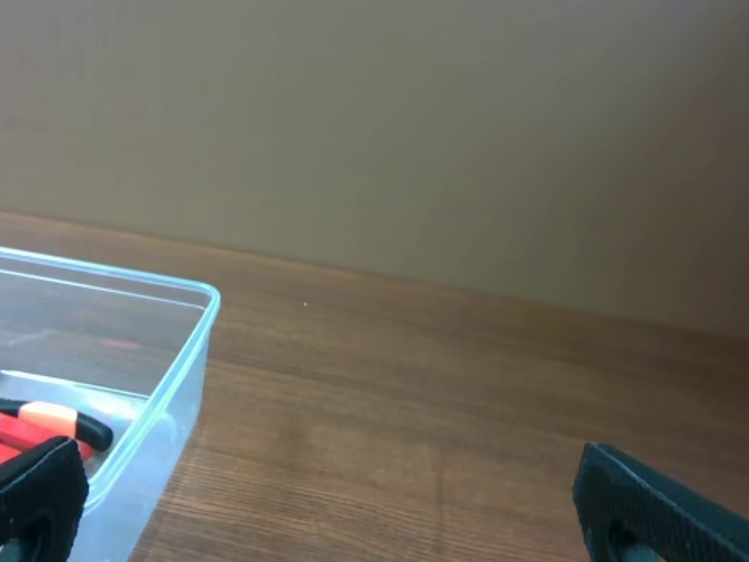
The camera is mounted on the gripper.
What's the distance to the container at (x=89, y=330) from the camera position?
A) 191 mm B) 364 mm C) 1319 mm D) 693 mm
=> B
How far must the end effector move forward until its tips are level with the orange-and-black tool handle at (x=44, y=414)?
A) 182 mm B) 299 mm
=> A
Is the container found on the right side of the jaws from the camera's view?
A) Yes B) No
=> B
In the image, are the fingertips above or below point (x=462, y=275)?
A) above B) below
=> B
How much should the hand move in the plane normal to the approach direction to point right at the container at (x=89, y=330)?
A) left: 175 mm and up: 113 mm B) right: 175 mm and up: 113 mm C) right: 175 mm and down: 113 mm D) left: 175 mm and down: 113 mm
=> D
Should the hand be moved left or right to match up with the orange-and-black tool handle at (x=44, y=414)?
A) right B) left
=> B
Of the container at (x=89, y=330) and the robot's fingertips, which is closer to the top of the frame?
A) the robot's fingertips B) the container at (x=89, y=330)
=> B
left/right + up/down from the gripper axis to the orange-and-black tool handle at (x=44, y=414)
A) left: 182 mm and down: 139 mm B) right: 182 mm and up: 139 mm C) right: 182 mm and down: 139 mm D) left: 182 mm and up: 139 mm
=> A
